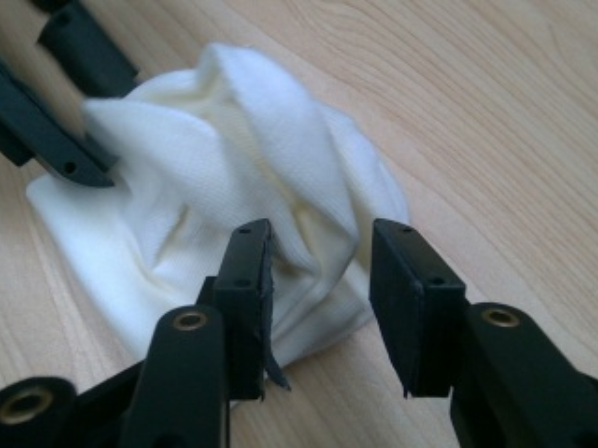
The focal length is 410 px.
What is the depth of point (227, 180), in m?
0.084
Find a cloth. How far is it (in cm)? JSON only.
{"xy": [238, 154], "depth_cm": 8.4}
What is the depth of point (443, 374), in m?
0.070
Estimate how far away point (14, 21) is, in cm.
16.5
